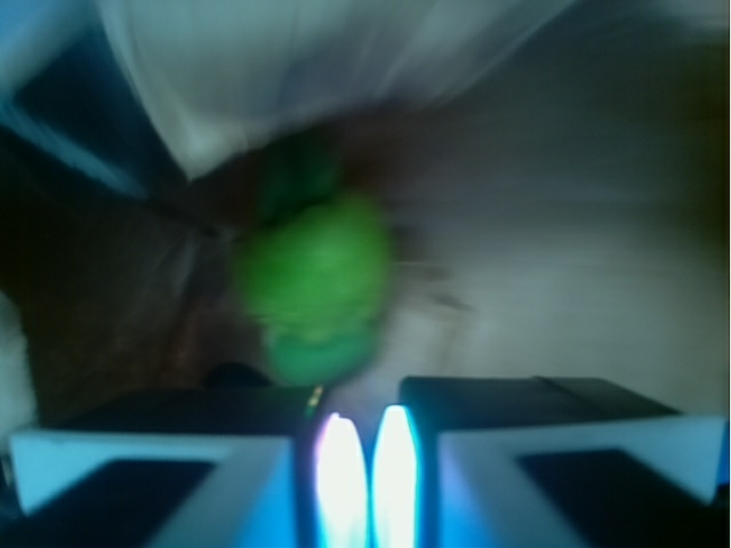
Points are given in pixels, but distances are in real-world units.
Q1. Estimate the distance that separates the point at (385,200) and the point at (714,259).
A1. 11.2 cm

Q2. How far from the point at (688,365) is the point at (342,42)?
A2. 14.1 cm

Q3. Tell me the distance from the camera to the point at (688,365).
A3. 11.1 cm

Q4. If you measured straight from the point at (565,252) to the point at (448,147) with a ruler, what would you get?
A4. 5.3 cm

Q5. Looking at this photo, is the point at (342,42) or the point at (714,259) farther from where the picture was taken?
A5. The point at (714,259)

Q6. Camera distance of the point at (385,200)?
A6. 13.5 cm

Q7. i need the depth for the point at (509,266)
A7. 12.9 cm

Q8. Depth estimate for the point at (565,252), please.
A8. 12.4 cm

